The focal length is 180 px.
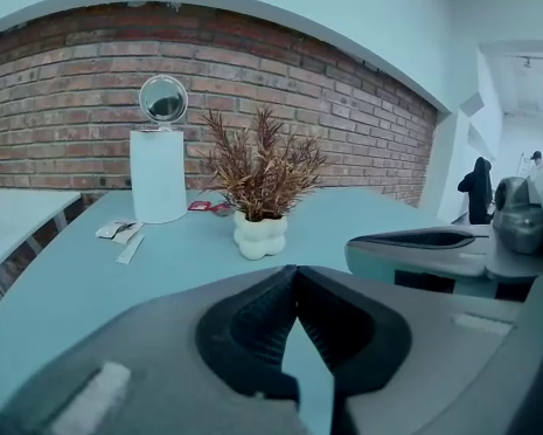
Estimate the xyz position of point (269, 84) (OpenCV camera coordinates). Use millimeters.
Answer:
(-20, -483, 534)

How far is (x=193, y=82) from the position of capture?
0.458 metres

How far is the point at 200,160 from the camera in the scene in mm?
586

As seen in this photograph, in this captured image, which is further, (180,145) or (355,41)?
(355,41)

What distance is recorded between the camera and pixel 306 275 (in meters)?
0.100

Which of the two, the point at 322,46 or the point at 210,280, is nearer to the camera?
the point at 210,280

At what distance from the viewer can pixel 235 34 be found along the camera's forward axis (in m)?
0.410

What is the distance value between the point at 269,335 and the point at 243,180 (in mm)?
205

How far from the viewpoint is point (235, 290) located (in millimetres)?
82

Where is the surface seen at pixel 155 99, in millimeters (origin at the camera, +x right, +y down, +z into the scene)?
(-311, -286, 355)

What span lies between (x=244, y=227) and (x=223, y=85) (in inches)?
20.17

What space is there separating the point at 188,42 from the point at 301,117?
1.661 ft

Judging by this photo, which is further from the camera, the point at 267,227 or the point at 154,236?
the point at 154,236

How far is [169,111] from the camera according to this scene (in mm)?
385

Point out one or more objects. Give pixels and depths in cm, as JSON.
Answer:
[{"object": "potted plant", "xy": [262, 191], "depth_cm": 26.9}]

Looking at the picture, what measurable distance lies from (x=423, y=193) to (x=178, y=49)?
191.3cm

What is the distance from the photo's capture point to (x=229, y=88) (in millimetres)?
502

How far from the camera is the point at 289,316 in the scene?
0.107 meters
